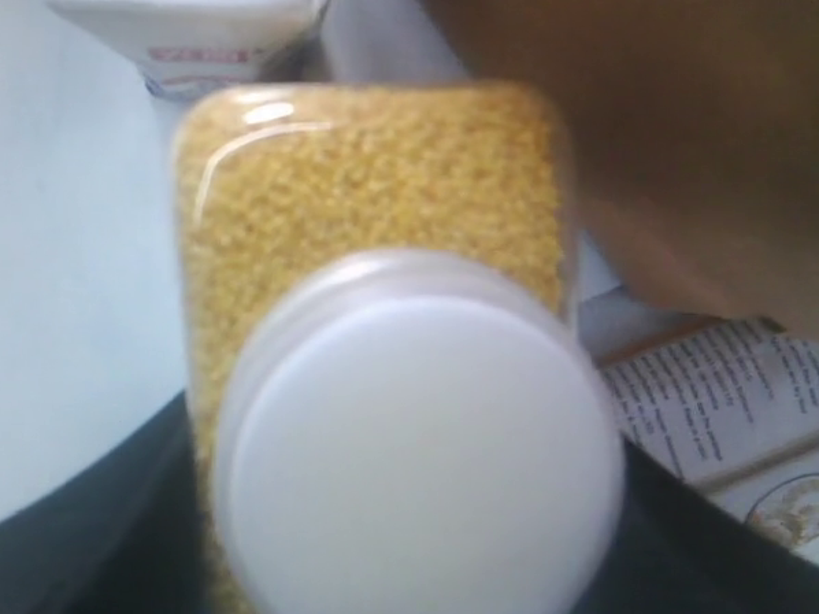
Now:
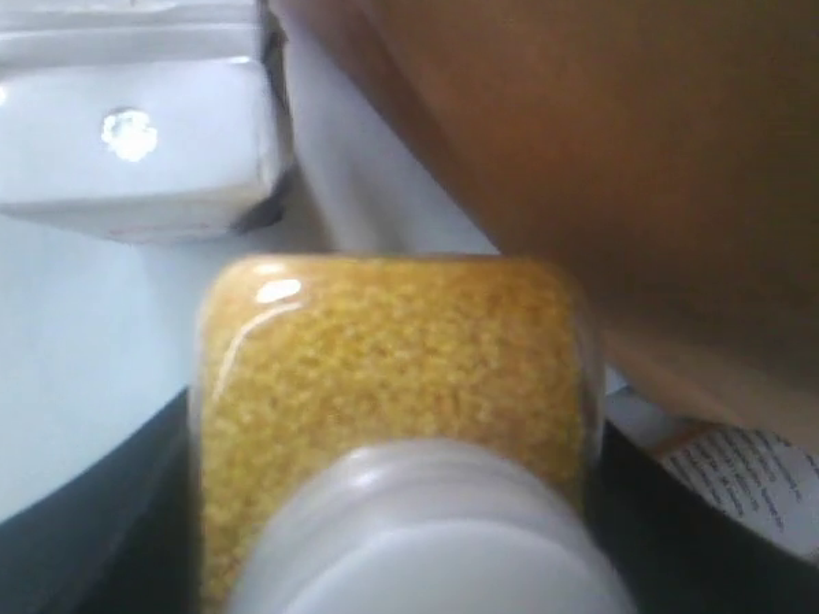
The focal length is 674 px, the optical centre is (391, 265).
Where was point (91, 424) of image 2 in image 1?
[101, 277]
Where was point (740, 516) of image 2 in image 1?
[714, 407]
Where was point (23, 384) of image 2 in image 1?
[36, 232]
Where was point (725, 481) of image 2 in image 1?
[704, 377]
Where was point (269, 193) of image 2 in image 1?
[312, 19]
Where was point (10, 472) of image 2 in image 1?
[20, 316]
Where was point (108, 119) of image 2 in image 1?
out of view
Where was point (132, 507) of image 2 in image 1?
on the gripper
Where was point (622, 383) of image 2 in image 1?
[615, 282]
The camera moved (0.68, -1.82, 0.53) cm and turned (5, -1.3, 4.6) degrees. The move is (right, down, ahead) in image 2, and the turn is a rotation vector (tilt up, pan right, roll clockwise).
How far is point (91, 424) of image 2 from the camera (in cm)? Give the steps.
Match in image 1: (101, 277)
Lens distortion: small
Without the rotation = (101, 277) rotated by (-5, 1.3, -4.6) degrees = (121, 358)
Shift in y = 358 - 424 = -66 px
Pixels from centre = 358 - 265 = 93 px
Depth = (focal length * move down - pixels from centre * move ahead) / shift = (674 * (-1.82) - 93 * 0.53) / (-66) = (-1226.68 - 49.29) / (-66) = -1275.97 / (-66) = 19.3 cm
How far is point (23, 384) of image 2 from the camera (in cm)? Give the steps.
Match in image 1: (36, 232)
Lens distortion: small
Without the rotation = (36, 232) rotated by (-5, 1.3, -4.6) degrees = (56, 319)
Shift in y = 319 - 384 = -65 px
Pixels from centre = 319 - 265 = 54 px
Depth = (focal length * move down - pixels from centre * move ahead) / shift = (674 * (-1.82) - 54 * 0.53) / (-65) = (-1226.68 - 28.62) / (-65) = -1255.3 / (-65) = 19.3 cm
